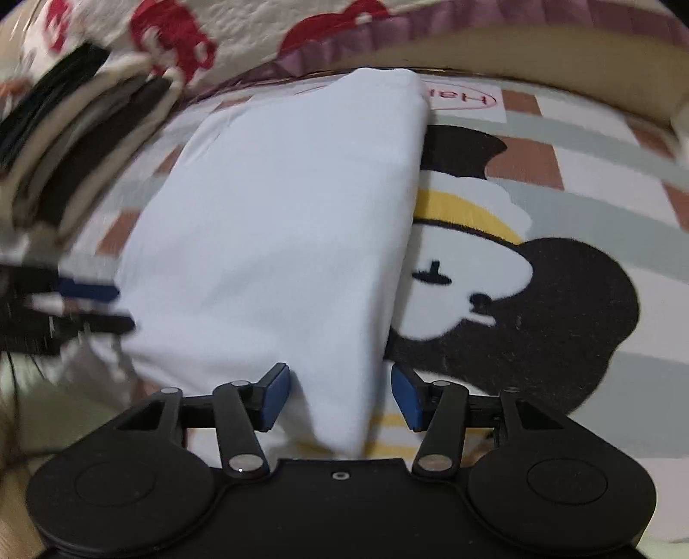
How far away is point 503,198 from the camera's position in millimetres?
224

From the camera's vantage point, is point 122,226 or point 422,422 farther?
point 122,226

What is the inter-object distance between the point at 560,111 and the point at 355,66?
29.8 centimetres

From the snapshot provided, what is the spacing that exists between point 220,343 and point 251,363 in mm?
26

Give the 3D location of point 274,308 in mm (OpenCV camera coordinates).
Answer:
(-37, 7, 184)

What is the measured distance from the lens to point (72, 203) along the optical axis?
33.7cm

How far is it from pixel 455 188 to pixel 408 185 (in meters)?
0.056

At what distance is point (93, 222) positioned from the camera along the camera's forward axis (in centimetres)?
37.0

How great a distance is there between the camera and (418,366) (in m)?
0.179

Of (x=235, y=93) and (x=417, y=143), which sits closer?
(x=417, y=143)

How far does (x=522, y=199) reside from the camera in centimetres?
22.0

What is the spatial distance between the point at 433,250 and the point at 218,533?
21.1cm

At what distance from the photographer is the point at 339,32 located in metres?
0.345

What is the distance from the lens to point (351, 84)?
27.8 cm

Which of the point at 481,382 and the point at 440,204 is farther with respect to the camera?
the point at 440,204

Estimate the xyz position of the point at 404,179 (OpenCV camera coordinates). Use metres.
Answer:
(0.045, -0.081, 0.208)

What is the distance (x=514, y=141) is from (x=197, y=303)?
1.026 feet

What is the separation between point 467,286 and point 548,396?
0.291 ft

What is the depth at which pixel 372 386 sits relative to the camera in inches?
6.22

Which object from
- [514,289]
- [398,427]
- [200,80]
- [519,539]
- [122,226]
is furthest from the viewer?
[200,80]

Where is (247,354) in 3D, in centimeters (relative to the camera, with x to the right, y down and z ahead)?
(-5.2, 3.3, 17.6)

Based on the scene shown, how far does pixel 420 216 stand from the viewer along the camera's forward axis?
9.12 inches

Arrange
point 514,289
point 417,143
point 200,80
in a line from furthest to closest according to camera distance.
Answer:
point 200,80, point 417,143, point 514,289
